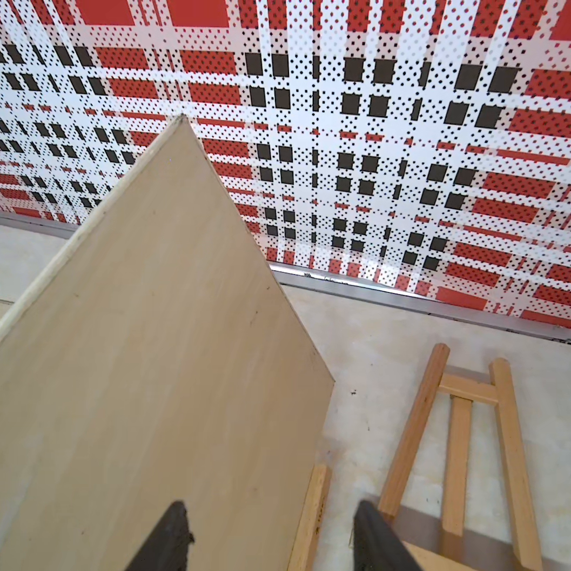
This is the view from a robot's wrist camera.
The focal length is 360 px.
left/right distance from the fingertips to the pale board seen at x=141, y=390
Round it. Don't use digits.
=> left by three inches
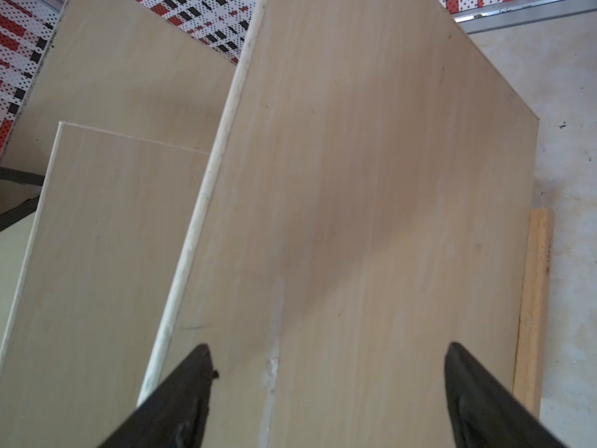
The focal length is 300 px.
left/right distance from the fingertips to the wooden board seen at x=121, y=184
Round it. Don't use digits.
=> left by seven inches
